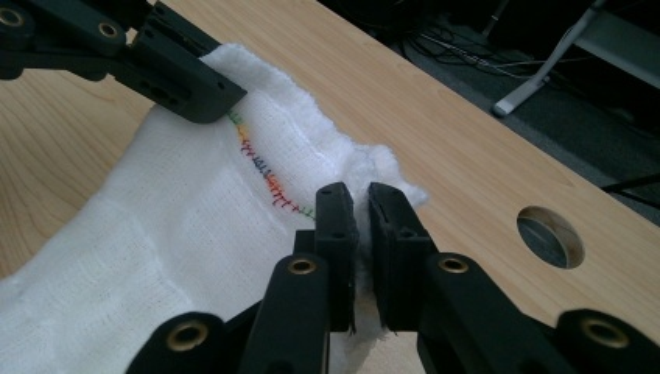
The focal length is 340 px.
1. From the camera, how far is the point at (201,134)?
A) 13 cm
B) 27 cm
A) 13 cm
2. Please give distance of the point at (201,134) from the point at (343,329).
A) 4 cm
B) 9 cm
B) 9 cm
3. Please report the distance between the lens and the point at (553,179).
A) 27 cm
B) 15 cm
A) 27 cm
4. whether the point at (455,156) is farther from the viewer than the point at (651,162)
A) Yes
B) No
B) No
